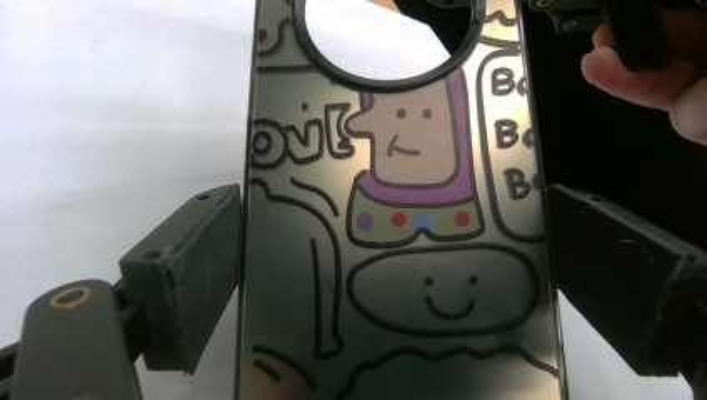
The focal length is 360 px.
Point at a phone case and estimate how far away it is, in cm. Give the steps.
Pixel: (399, 294)
Opposite edges: (245, 199), (542, 199)
Span in the image = 542 - 245 = 297 px
True span: about 7.2 cm
Distance = focal length * true span / span in the image = 360 * 7.2 / 297 = 8.7 cm
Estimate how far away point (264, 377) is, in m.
0.083
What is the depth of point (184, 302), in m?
0.066
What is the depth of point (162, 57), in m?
0.174
